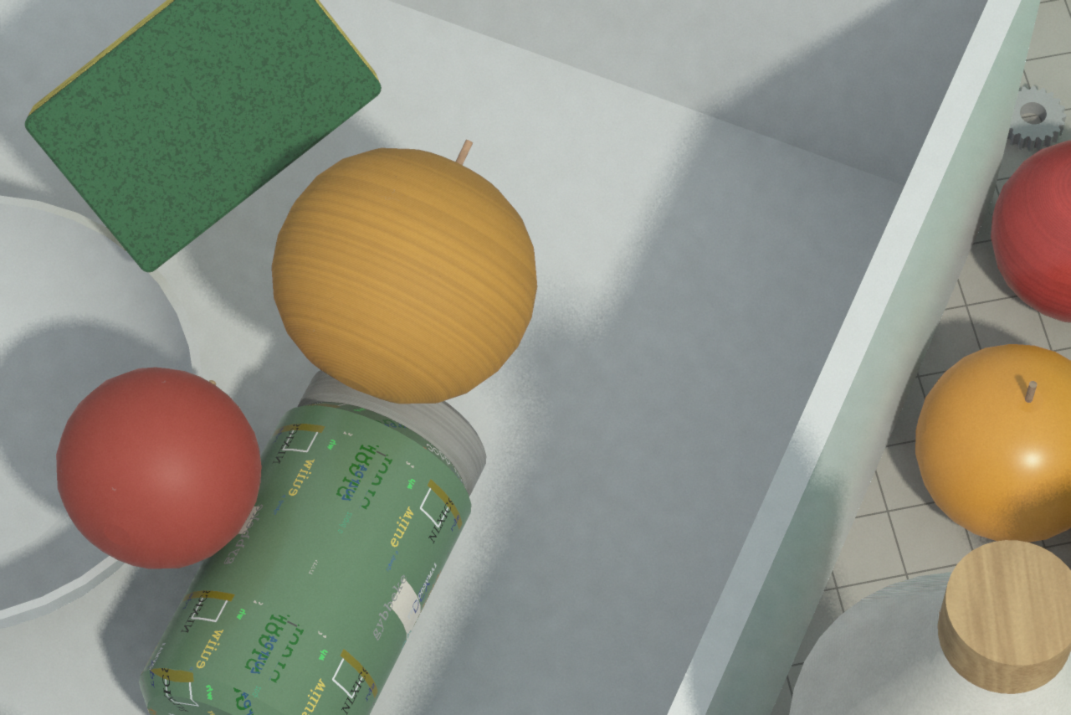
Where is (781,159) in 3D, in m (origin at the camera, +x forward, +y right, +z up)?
(1.071, 0.089, 0.071)

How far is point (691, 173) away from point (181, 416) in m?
0.255

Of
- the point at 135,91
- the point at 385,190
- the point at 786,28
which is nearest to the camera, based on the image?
the point at 385,190

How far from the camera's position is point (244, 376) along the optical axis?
1028 mm

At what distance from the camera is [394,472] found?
36.63 inches

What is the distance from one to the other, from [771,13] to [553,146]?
0.105m

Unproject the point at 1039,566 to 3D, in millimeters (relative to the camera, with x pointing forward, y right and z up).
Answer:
(652, 111, -46)

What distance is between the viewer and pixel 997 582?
0.650 metres

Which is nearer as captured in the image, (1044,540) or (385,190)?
(385,190)

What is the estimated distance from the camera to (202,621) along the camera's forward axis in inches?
35.74

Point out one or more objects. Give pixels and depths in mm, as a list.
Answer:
- jar (322, 562): 913 mm
- gear (1042, 110): 1078 mm

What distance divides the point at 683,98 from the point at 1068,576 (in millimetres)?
455

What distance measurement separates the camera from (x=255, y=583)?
2.983 feet

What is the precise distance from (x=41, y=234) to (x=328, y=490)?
0.156 meters

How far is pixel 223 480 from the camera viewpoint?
2.930 feet

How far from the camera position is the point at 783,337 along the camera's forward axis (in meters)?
1.034

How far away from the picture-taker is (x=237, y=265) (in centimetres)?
105.0

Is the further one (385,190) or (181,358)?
(181,358)
